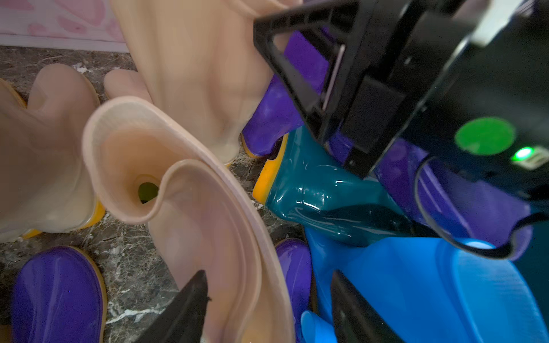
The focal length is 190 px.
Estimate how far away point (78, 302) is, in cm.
23.7
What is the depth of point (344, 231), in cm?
29.5
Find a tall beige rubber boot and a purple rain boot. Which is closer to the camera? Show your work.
Tall beige rubber boot: pixel (48, 200), depth: about 20.1 cm
Purple rain boot: pixel (60, 294), depth: about 22.9 cm
Compare the depths: 20.1 < 22.9
Closer: tall beige rubber boot
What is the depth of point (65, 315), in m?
0.222
